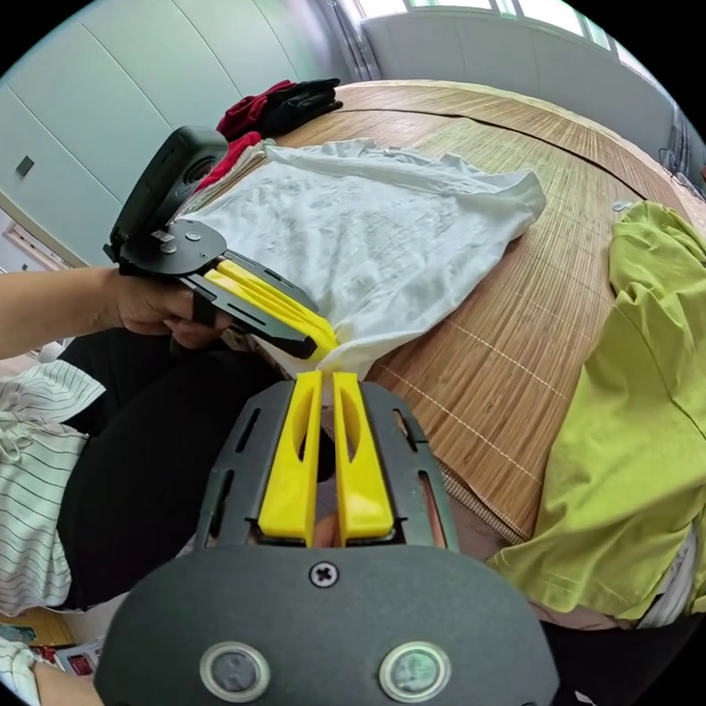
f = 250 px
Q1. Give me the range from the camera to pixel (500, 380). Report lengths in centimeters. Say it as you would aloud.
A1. Twenty-four centimetres.

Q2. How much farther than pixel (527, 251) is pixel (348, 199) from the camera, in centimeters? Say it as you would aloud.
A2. Thirteen centimetres.

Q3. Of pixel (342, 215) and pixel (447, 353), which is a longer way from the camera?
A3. Pixel (342, 215).

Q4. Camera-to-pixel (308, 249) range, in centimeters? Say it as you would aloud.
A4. Thirty-nine centimetres.

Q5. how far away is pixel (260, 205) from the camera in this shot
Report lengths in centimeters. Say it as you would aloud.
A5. Forty-seven centimetres.

